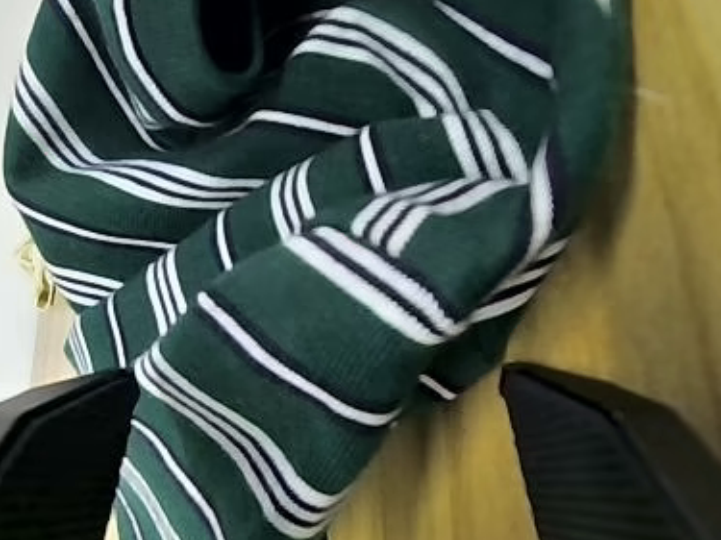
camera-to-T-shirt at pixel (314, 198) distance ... 113 millimetres
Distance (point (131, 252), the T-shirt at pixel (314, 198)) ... 64 millimetres
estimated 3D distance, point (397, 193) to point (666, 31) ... 54 millimetres
